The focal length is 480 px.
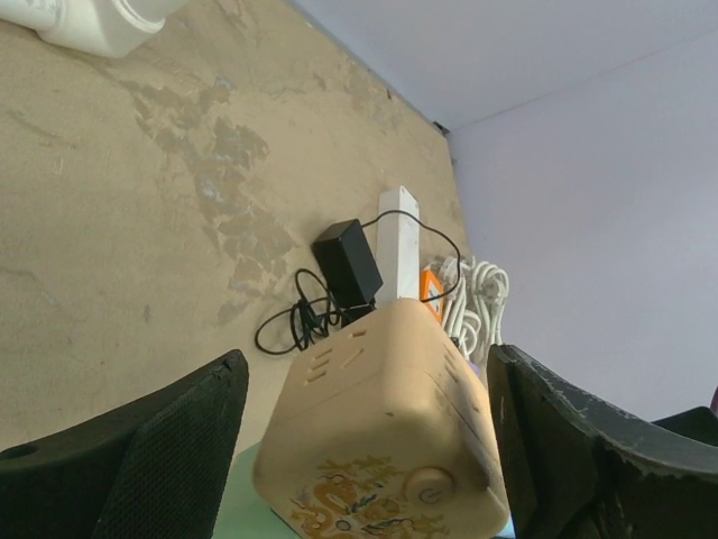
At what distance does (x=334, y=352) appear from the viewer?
6.02 inches

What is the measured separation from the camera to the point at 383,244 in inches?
21.68

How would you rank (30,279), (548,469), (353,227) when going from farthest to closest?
(353,227) → (30,279) → (548,469)

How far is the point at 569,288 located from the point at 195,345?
26.23 inches

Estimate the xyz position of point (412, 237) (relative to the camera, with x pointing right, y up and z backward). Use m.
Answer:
(0.064, 0.038, -0.569)

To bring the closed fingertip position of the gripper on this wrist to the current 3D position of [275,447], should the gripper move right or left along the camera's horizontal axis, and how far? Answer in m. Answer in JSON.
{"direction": "left", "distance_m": 0.027}

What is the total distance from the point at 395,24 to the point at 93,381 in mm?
552

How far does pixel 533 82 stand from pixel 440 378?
80.5 centimetres

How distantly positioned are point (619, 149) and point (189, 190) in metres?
0.717

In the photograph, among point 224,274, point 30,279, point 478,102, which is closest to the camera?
point 30,279

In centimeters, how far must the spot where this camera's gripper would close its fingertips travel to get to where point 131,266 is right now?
20.3

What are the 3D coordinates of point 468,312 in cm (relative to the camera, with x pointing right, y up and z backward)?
(15.3, -6.0, -66.1)

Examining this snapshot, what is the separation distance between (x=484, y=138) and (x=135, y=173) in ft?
2.405

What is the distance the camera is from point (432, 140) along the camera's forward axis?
0.817 meters

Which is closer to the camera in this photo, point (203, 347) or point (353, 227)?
point (203, 347)

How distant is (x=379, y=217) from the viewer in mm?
547

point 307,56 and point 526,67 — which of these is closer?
point 307,56

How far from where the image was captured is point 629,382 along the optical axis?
28.84 inches

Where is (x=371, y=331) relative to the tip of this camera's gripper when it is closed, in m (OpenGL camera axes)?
(-0.001, 0.006, -0.001)

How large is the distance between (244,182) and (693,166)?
2.293ft

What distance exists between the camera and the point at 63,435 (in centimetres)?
9.0

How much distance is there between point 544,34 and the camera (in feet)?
2.226

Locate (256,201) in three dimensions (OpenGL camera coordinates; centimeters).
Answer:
(-8.3, 5.5, -40.2)

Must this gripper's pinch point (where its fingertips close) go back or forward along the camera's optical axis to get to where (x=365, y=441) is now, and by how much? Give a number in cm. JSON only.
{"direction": "back", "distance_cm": 3.1}

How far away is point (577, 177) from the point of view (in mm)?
808

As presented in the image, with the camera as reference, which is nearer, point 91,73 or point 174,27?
point 91,73

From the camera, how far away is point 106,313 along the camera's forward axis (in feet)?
0.903
